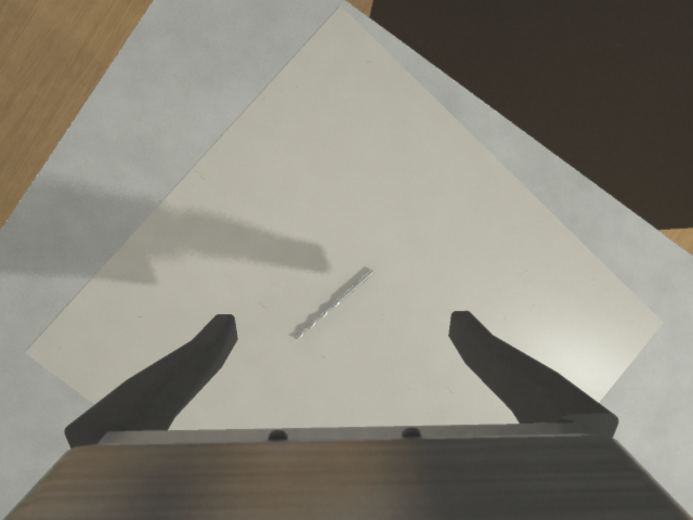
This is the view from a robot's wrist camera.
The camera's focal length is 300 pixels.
Query: The spot at [52, 452] sits on which side of the fingers, left or right?
Result: left
Query: For the gripper to line up with the spot at [52, 452], what vertical move in the gripper's frame is needed, in cm? Leave out the unit. Positive means down.
Result: 9.4
Query: In this image, how far are the gripper's fingertips from the drill bit, in cm? Leave out the unit.
Result: 4.9
Query: In this wrist-cam shot, should you move up or down to point straight at the spot at [652, 349]?
Result: down
Query: Lateral offset, tool tip to the spot at [652, 349], in cm? Leave out the unit. Count right as positive.
Result: 22.8
